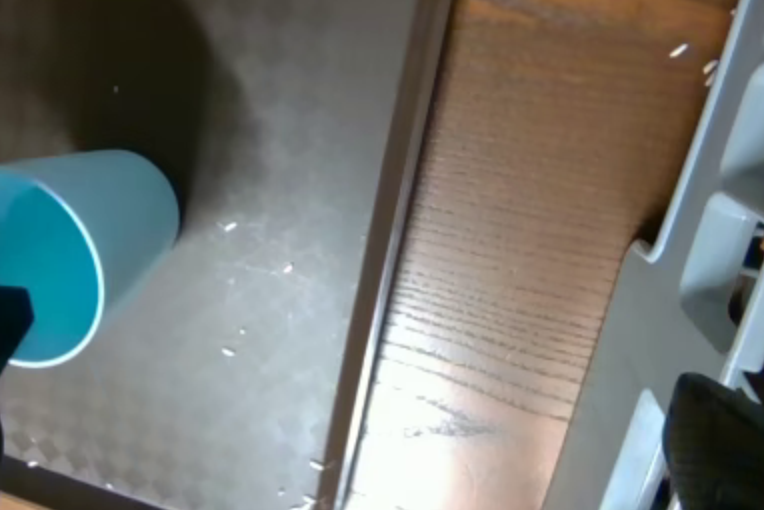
Left/right offset of the cup with respect to the end effector? Answer in cm. Round it.

Left by 12cm.

Report the depth value at the cup. Answer in cm. Round it.

28cm.

